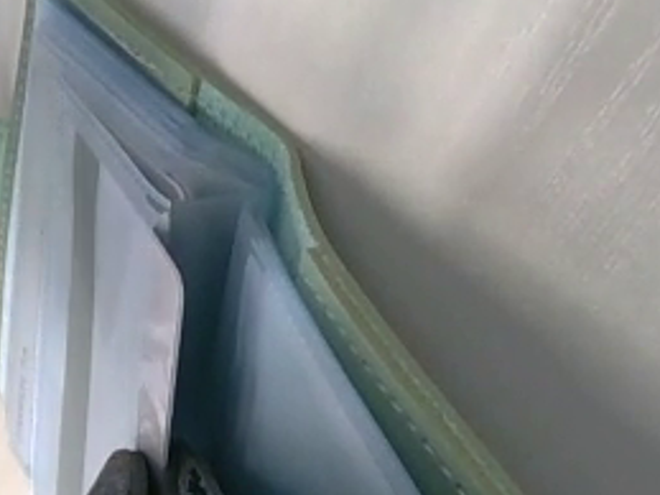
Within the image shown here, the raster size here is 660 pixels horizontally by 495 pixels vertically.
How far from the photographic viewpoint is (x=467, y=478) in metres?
0.103

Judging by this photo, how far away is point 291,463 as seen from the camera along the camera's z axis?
0.396 ft

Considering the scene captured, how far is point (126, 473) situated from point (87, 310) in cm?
4.3

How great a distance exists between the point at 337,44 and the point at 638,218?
0.149 feet

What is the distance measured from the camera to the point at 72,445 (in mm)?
175

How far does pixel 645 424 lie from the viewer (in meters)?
0.099

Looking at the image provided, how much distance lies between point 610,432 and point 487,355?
16 mm

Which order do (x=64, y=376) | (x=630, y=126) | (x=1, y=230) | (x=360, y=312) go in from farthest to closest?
(x=1, y=230)
(x=64, y=376)
(x=360, y=312)
(x=630, y=126)

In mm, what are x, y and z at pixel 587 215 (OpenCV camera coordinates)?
(25, -3, 102)

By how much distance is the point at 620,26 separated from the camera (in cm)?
9.7

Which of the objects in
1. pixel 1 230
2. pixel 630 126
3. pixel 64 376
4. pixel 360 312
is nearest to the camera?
pixel 630 126

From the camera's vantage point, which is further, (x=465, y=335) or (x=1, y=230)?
(x=1, y=230)

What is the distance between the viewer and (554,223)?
10.5cm

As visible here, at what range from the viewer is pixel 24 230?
7.39 inches

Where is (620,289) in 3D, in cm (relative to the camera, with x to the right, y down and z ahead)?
(2.7, 0.4, 10.0)

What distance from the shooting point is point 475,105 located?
0.111m

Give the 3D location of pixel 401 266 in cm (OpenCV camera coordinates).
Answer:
(0.8, 0.2, 12.1)

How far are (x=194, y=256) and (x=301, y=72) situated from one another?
0.027m

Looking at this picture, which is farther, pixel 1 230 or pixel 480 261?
pixel 1 230

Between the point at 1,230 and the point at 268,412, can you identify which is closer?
the point at 268,412

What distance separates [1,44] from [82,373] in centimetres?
8.0

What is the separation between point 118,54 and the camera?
15.9 cm
